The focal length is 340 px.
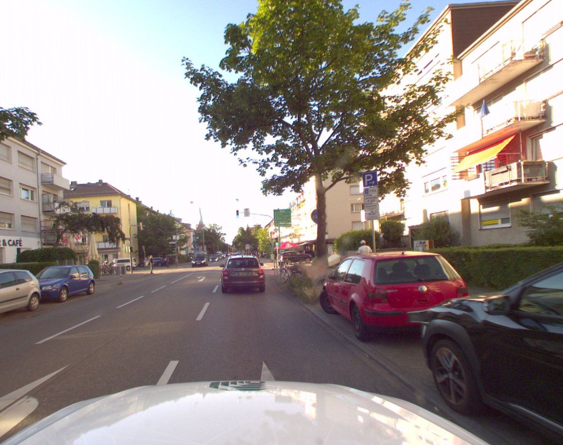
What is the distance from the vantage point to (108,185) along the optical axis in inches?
2193

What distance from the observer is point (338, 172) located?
46.8 feet

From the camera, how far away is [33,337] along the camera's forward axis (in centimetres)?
619

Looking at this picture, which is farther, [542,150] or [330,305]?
[542,150]

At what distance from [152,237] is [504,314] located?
2306 inches

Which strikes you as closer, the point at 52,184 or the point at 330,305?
the point at 330,305

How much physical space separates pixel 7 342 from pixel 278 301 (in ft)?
23.2

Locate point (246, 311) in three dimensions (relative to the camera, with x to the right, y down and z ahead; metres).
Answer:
(-0.99, 2.33, 8.86)

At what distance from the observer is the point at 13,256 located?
25.2 metres

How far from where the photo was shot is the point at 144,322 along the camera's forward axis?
24.2 feet

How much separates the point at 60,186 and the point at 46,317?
28.6 meters

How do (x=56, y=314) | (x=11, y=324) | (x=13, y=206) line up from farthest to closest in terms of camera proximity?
1. (x=13, y=206)
2. (x=56, y=314)
3. (x=11, y=324)

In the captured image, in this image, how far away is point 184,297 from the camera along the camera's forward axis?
11537 millimetres

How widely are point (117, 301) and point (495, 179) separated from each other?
1841cm

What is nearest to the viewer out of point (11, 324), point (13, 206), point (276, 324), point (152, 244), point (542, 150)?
point (276, 324)

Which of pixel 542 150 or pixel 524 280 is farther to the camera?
pixel 542 150

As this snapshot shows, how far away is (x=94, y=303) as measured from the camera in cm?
1135

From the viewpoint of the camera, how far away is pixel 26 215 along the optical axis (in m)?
27.5

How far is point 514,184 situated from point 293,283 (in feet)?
39.3

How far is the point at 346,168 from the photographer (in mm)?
12150

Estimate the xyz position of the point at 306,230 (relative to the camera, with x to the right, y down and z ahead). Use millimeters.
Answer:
(4362, 1738, 70823)

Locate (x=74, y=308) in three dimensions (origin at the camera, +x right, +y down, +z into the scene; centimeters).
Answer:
(-692, 281, 1029)

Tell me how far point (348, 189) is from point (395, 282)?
51.2 meters
